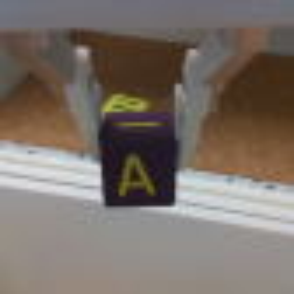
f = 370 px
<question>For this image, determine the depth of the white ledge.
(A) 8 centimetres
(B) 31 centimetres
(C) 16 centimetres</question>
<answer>B</answer>
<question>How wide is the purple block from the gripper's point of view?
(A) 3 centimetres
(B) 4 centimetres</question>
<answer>B</answer>
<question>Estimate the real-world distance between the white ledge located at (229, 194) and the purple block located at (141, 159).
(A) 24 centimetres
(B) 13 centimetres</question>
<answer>B</answer>
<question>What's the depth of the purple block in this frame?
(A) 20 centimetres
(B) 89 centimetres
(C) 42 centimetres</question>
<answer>A</answer>
